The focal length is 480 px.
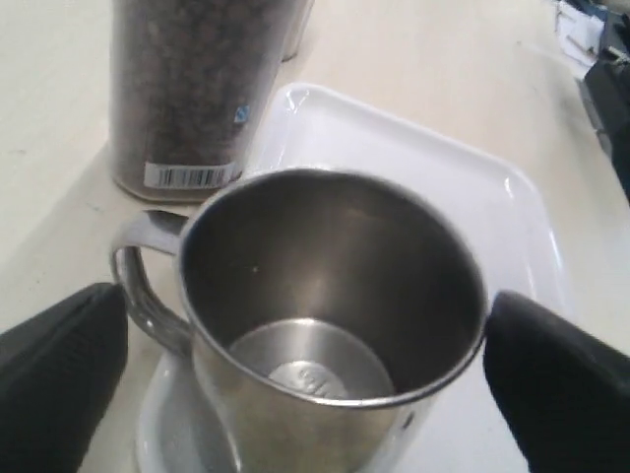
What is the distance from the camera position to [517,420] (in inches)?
4.06

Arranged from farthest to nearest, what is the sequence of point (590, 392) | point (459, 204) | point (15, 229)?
point (459, 204) > point (15, 229) > point (590, 392)

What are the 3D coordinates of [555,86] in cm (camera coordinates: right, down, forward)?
(23.8, -12.6, 48.0)

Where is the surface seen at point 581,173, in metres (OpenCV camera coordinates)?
(0.210, -0.032, 0.383)

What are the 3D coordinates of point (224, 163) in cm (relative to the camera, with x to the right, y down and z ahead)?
(-4.1, -2.4, 22.3)

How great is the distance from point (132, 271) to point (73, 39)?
0.20 m

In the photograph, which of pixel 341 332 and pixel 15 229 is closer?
pixel 341 332

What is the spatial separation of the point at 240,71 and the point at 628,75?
1.385 feet

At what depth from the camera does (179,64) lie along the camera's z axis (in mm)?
177

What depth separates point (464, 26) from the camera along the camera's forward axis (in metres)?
0.50

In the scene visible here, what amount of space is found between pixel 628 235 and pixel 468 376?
0.21m

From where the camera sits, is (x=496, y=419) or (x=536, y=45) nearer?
(x=496, y=419)

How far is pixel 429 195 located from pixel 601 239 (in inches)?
5.13

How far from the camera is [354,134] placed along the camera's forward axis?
1.044ft

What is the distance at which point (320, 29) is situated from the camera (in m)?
0.40

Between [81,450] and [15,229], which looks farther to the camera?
[15,229]

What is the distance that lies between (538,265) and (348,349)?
0.18 metres

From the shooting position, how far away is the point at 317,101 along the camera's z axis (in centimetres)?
32.3

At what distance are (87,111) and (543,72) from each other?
1.419 ft

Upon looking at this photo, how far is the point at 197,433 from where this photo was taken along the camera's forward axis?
17.0cm

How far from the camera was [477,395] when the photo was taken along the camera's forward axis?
219 millimetres

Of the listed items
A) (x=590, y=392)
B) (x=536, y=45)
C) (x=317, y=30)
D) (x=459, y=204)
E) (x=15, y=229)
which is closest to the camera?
(x=590, y=392)

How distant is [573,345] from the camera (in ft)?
0.30
